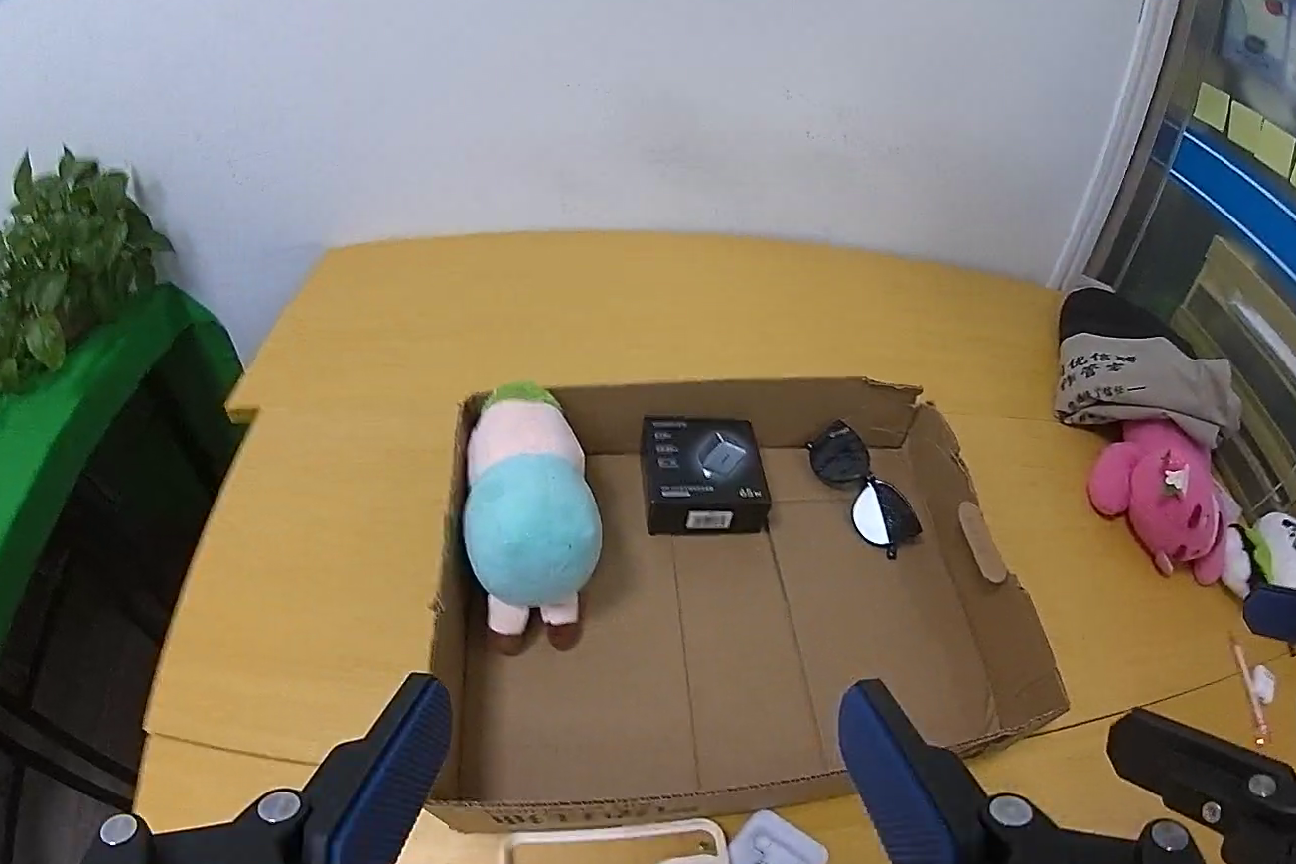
**Question:** Suppose something hits the teal plush at (531, 520) on the side next to the pink plush at (1155, 476). Does the teal plush at (531, 520) move left or right in the image?
**Answer:** left

**Question:** If the pink plush at (1155, 476) and the teal plush at (531, 520) swapped places, which way would the pink plush at (1155, 476) have to move across the image, left or right?
**Answer:** left

